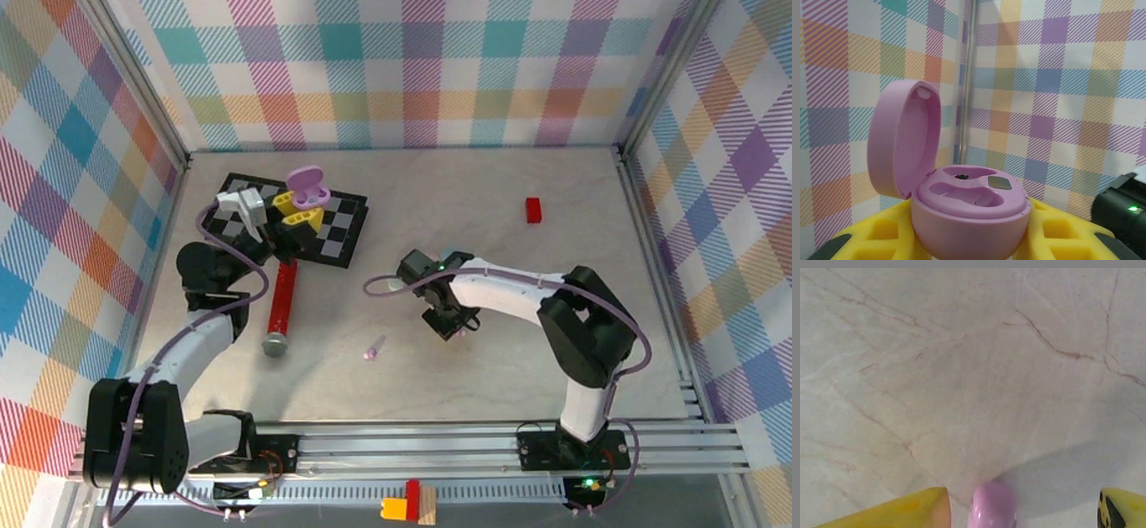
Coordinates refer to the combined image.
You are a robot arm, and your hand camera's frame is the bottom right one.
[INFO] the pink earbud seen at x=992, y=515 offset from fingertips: left by 1.0 cm, down by 1.3 cm, forward by 0.8 cm
